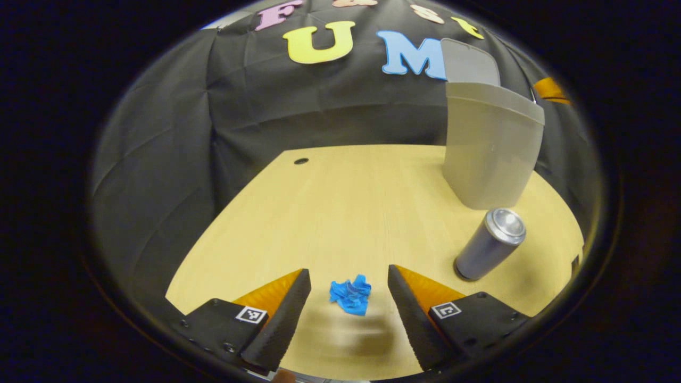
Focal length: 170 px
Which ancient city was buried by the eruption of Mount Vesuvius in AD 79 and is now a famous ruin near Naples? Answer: The city was Pompeii.
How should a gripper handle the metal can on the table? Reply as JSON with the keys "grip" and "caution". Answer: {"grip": "close the jaws around the sides of the can", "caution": "squeeze gently so the thin metal does not dent"}
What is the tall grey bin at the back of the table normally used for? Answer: It is normally used for holding rubbish.
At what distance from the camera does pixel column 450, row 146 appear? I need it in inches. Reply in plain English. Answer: Around 13.0 inches.
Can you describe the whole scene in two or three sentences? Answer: A gripper with two black and orange fingers reaches over a pale wooden table holding a crumpled blue item, a metal can and a grey bin. Behind the table hangs a dark cloth decorated with colourful letters. The view is rounded, with black around the edges.
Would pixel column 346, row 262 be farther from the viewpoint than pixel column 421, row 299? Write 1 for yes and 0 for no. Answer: 1
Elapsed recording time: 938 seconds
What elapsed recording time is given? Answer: 938 seconds
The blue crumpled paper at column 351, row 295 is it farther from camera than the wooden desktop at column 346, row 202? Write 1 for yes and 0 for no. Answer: 0
